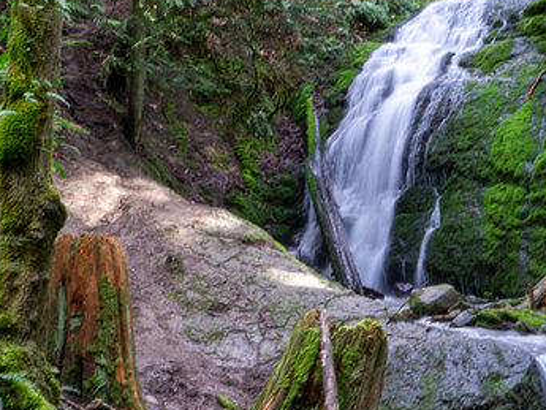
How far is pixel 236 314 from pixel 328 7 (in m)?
7.68

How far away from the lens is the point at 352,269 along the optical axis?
1318cm

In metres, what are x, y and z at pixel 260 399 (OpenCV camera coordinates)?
(-0.08, 1.23, 4.45)

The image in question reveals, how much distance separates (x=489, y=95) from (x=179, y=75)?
5930 millimetres

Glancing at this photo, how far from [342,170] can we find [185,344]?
735 centimetres

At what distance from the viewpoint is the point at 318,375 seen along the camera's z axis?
4.08 meters

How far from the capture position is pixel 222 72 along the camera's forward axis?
16091 millimetres

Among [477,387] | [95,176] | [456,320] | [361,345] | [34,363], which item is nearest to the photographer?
[361,345]

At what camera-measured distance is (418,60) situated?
16702 millimetres

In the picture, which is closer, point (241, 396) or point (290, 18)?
point (241, 396)

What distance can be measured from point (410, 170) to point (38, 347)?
10.4 metres

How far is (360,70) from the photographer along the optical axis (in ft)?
56.6

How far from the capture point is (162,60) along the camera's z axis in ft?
44.2

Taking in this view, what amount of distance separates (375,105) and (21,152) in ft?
38.1

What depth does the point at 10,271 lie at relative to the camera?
5.09m

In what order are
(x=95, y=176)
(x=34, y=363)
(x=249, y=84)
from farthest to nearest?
1. (x=249, y=84)
2. (x=95, y=176)
3. (x=34, y=363)

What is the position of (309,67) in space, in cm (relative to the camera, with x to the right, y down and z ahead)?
(82, -328, 1775)

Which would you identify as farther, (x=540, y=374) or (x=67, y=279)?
(x=540, y=374)

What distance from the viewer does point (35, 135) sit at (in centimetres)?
514

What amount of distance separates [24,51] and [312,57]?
1241cm

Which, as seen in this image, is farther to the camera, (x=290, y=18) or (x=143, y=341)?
(x=290, y=18)

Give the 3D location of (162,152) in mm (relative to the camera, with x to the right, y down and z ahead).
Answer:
(-2297, -1066, 14630)

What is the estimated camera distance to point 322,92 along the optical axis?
56.6 ft
